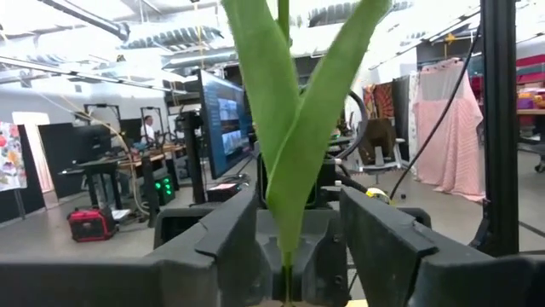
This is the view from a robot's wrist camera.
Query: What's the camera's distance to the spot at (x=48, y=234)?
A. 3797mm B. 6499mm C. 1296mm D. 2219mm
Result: A
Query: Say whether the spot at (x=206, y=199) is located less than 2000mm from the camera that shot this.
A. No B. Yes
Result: B
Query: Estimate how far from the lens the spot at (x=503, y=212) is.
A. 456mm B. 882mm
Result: A
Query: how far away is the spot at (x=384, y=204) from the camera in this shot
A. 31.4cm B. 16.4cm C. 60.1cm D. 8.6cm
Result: D
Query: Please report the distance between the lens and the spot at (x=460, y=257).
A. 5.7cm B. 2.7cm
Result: A
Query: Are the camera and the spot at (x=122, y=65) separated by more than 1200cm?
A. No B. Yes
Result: A
